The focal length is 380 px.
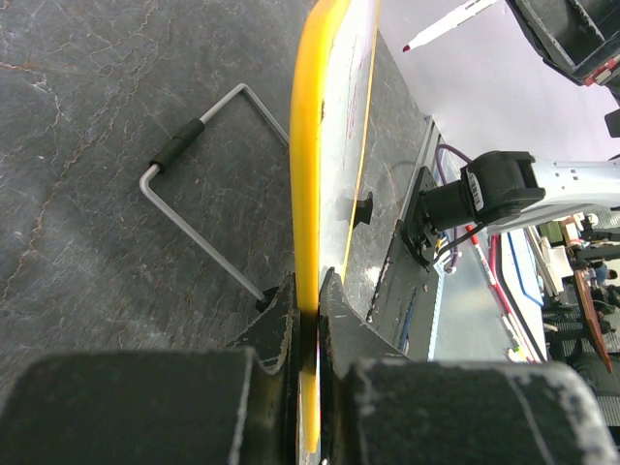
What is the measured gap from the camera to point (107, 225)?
19.5 centimetres

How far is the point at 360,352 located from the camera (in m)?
0.076

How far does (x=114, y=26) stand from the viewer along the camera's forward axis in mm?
233

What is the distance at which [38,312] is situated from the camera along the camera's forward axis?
0.161 meters

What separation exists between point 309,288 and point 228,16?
317 millimetres

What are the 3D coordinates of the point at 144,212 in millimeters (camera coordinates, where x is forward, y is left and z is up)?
(214, 97, 12)

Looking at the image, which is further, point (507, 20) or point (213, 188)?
point (507, 20)

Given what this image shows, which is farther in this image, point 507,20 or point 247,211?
point 507,20

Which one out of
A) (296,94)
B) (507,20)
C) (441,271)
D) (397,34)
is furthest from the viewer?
(397,34)

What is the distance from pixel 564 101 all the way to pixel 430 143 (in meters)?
0.243

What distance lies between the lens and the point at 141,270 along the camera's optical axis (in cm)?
20.3

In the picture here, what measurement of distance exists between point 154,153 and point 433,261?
16.04 inches

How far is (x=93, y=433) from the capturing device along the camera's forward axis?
0.029m

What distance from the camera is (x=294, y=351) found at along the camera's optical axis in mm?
88

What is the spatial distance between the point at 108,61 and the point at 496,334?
0.715 m

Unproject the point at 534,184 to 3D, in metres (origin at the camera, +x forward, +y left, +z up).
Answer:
(0.460, -0.266, 0.060)

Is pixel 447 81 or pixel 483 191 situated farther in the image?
pixel 447 81

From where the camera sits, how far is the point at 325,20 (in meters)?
0.071

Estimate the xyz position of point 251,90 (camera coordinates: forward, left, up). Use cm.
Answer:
(32.5, 5.5, 12.2)

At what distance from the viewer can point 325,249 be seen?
11.6 centimetres

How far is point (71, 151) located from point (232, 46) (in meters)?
0.182

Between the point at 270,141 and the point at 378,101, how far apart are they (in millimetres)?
297

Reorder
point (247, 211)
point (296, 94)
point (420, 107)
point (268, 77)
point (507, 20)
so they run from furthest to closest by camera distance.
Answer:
point (420, 107) → point (507, 20) → point (268, 77) → point (247, 211) → point (296, 94)
